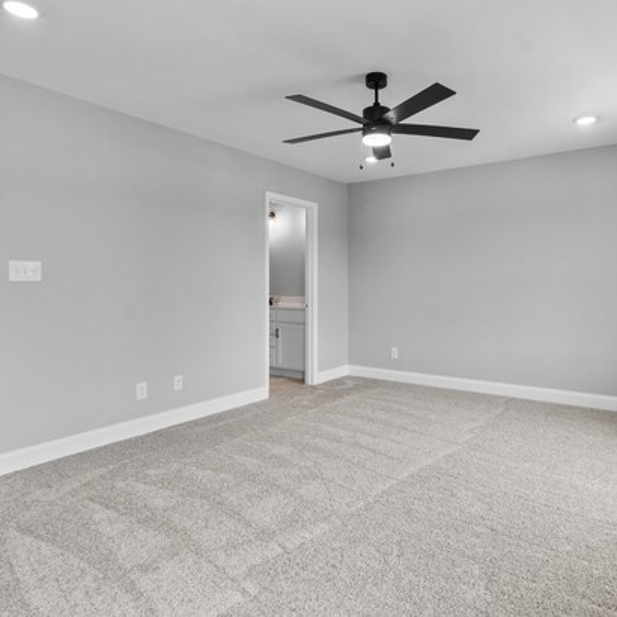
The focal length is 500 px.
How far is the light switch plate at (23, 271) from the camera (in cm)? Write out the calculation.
Endpoints: (8, 271), (42, 271)
Physical span ≈ 21.9 cm
Span in the image = 42 - 8 = 34 px
Distance from the camera = focal length * physical span / span in the image = 500 * 21.9 / 34 = 322.1 cm
